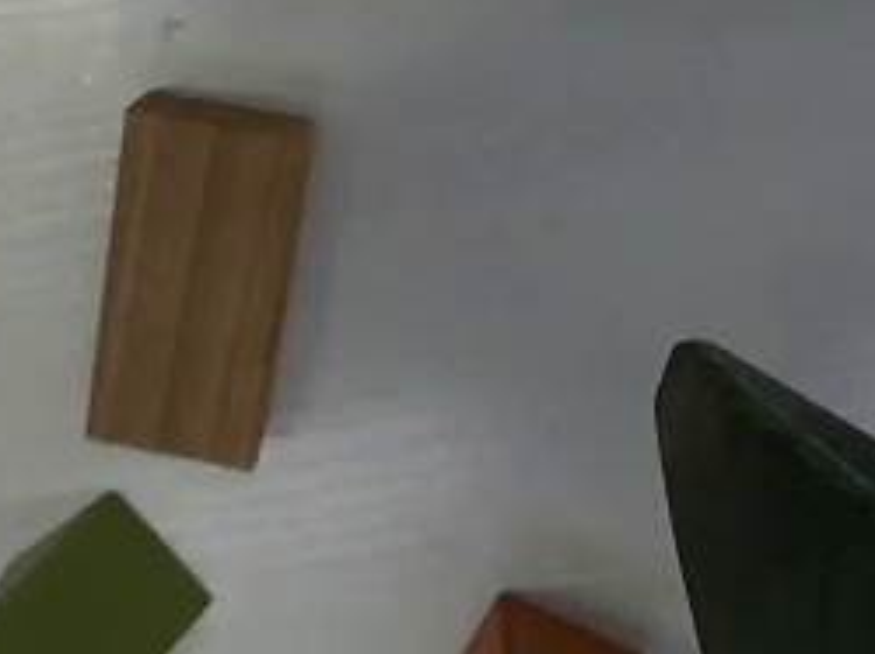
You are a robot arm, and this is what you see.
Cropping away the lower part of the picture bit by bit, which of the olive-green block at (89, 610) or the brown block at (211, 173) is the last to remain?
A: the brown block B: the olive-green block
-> A: the brown block
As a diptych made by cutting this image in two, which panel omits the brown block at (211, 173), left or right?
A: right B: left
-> A: right
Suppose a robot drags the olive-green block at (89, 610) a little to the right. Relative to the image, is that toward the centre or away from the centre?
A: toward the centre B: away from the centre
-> A: toward the centre
